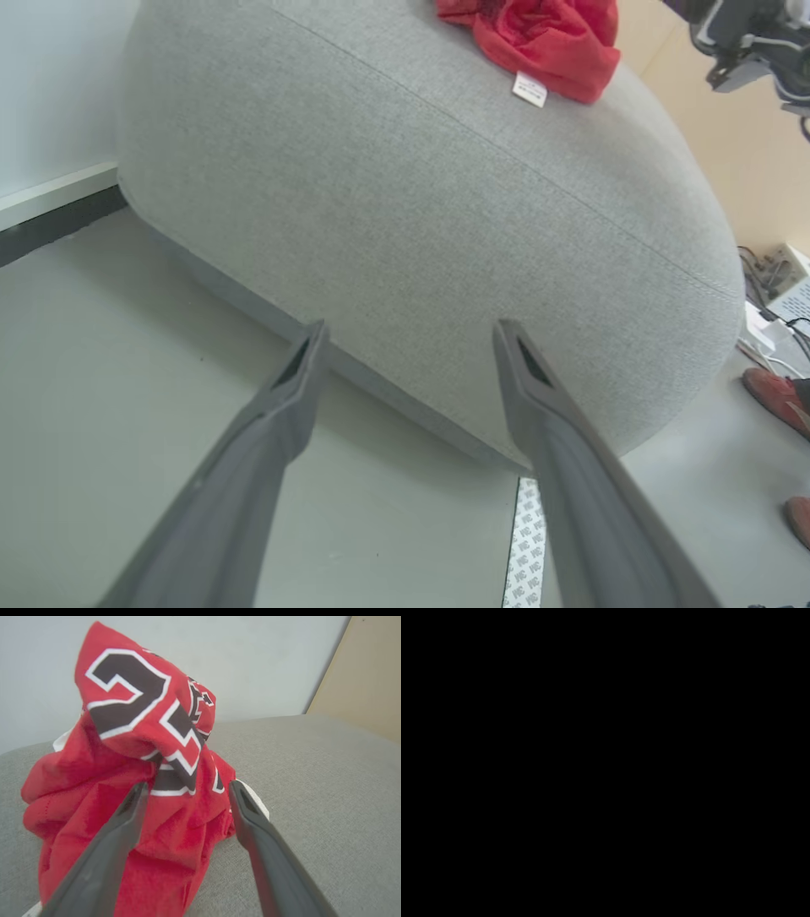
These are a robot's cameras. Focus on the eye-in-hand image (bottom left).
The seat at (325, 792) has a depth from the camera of 11 inches.
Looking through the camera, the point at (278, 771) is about 12 inches away.
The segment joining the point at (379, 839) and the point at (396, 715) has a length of 25 inches.
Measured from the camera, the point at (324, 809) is 9 inches away.
